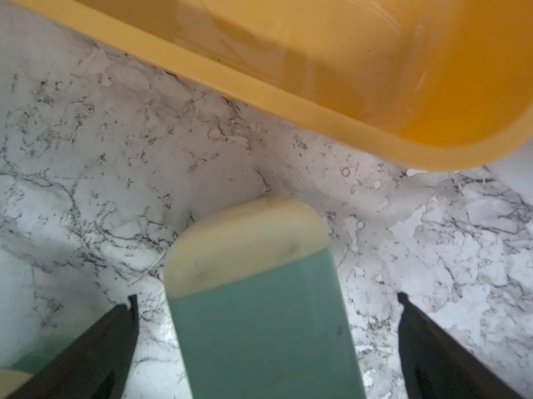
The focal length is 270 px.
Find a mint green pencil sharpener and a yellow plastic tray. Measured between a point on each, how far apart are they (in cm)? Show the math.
Mint green pencil sharpener: pixel (252, 286), depth ≈ 7.7 cm
Yellow plastic tray: pixel (396, 29), depth ≈ 16.6 cm
Difference in the image plane ≈ 13.7 cm
Depth difference = 16.6 − 7.7 = 8.9 cm
Total distance = √(difference in the image plane² + depth difference²) = √(13.7² + 8.9²) = 16.3 cm
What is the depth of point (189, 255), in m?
0.078
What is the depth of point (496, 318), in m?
0.165
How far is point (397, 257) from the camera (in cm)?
16.2
